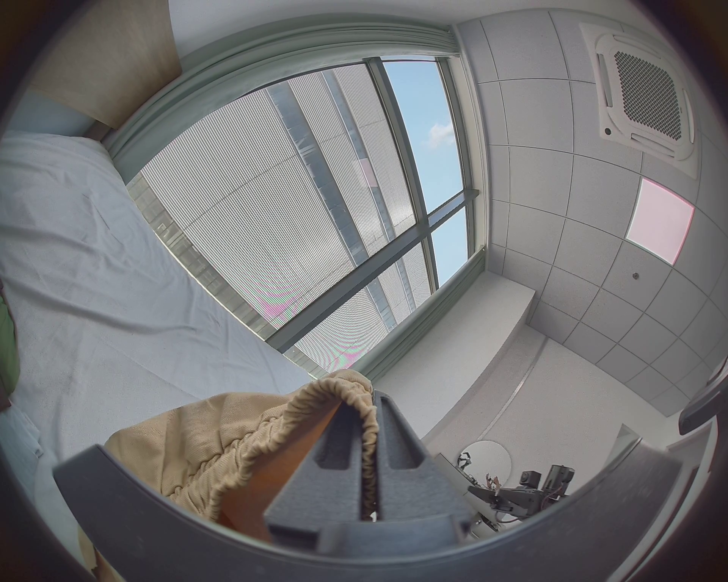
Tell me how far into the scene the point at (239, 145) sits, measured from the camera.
The distance from the camera to the point at (239, 145) comes out to 0.77 m.
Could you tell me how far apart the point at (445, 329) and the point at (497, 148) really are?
Between the point at (445, 329) and the point at (497, 148), the distance is 2.08 m.
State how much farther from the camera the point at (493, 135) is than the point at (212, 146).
The camera's distance to the point at (493, 135) is greater than its distance to the point at (212, 146) by 0.69 m.
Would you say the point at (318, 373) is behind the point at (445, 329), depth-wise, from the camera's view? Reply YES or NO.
NO.
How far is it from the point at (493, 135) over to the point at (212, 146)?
The straight-line distance between the point at (493, 135) and the point at (212, 146) is 2.28 m.
